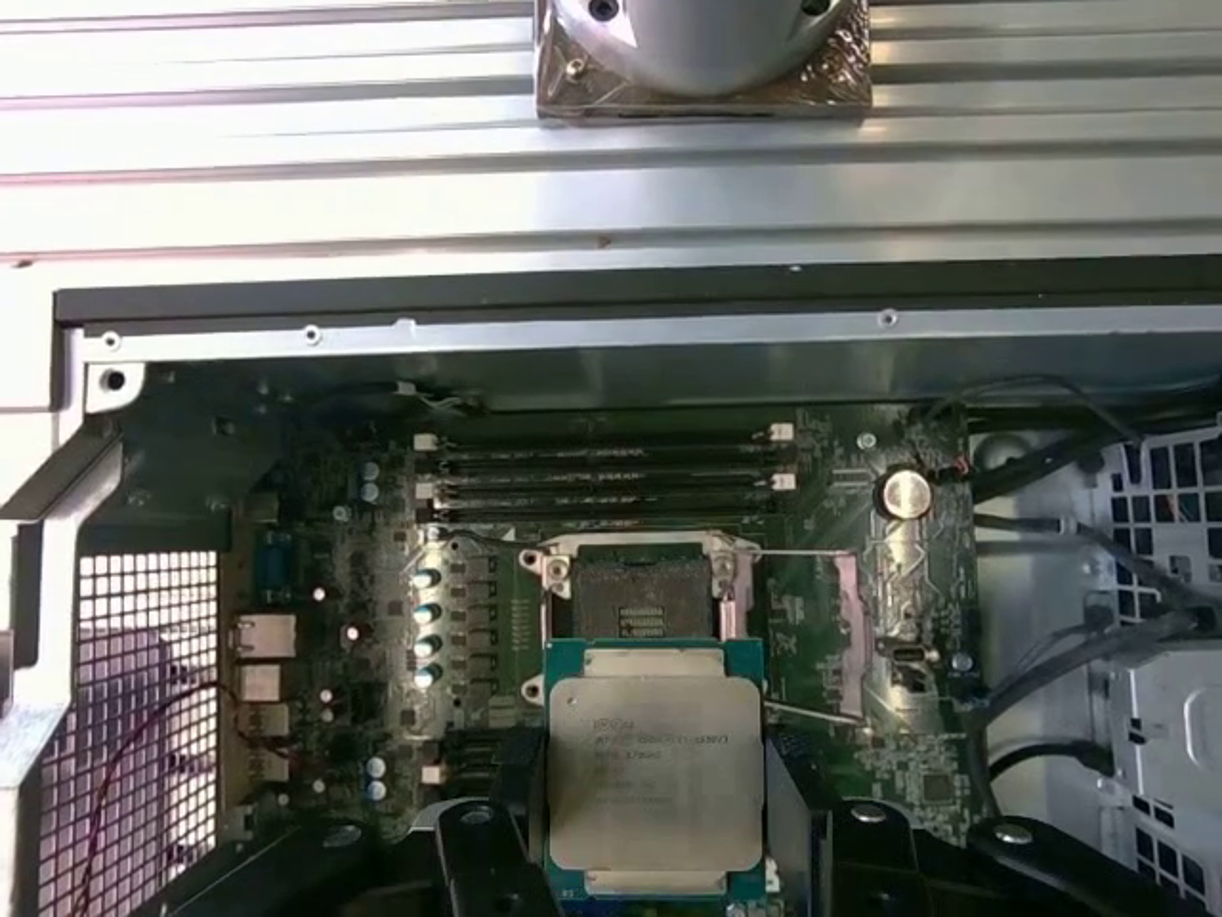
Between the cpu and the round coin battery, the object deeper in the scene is the round coin battery.
